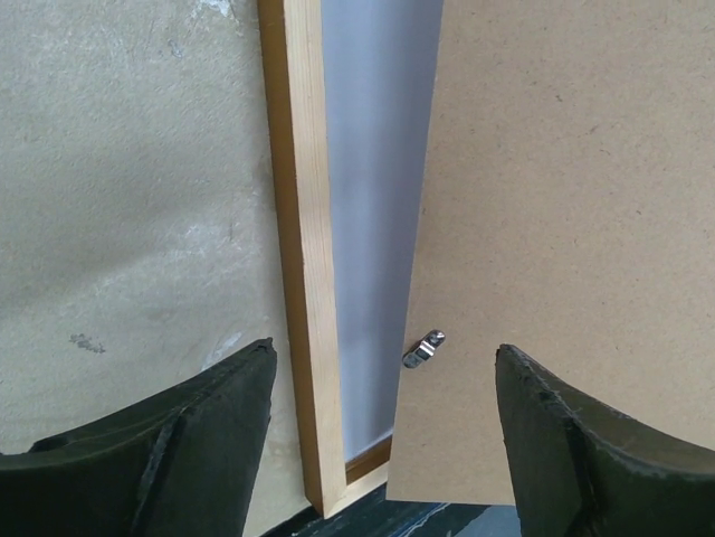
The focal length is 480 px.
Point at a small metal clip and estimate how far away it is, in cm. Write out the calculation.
Location: (423, 348)
Edges: (407, 367), (442, 332)
Span in the image = sqrt((442 - 407)^2 + (367 - 332)^2) = 49 px
Real span ≈ 2.3 cm
Distance from the camera = focal length * real span / span in the image = 480 * 2.3 / 49 = 22.5 cm
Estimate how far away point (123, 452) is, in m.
0.07
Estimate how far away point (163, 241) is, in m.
0.18
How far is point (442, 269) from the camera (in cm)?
19.1
